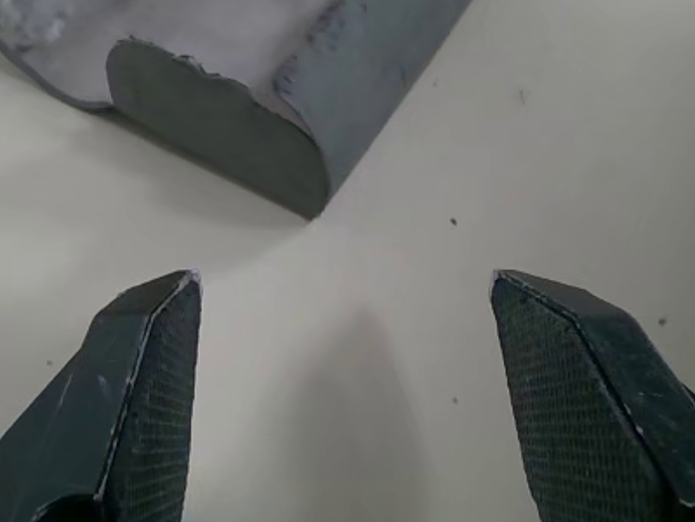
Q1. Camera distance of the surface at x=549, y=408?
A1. It's roughly 87 mm from the lens.

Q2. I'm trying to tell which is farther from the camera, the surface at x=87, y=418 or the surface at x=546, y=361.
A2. The surface at x=546, y=361 lies farther out.

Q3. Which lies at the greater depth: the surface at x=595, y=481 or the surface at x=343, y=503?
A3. That would be the surface at x=343, y=503.

